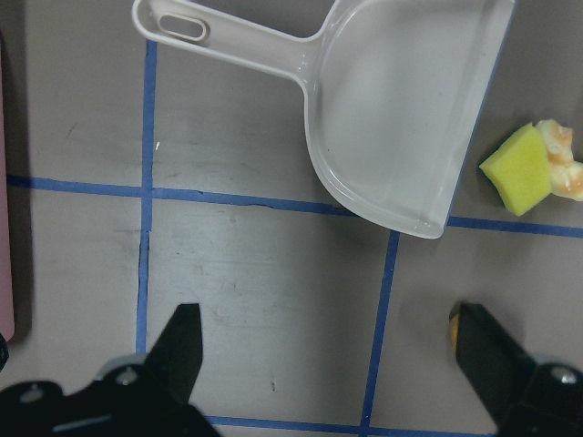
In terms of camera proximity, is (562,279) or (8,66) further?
(562,279)

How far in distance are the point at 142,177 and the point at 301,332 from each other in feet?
0.715

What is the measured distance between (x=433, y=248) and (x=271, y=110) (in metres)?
0.205

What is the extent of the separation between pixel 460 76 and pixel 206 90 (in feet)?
0.752

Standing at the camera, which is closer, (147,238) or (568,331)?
(147,238)

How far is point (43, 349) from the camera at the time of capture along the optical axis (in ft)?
1.409

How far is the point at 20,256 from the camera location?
0.409 metres

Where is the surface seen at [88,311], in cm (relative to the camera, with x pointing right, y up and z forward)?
(-20.8, -9.5, 42.3)

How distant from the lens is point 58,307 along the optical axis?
1.381 feet

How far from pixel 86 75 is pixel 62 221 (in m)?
0.138

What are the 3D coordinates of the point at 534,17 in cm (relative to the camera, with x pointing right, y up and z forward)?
(20.9, 17.6, 37.6)

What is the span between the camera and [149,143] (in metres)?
0.391

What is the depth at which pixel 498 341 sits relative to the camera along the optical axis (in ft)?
0.390

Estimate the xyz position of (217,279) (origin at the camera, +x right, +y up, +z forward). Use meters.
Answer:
(-0.080, -0.062, 0.419)

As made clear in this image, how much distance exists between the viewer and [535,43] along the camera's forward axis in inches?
15.00

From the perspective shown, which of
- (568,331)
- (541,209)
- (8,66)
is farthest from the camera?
(568,331)

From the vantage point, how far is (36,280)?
41.5cm

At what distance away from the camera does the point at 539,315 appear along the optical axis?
1.433ft

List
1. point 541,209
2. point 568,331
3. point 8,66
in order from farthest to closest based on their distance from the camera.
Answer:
point 568,331 > point 541,209 > point 8,66

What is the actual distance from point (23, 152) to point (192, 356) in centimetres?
35.2

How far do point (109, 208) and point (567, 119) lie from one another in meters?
0.438

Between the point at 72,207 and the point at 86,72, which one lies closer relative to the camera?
the point at 86,72

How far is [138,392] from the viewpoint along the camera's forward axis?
0.094 meters
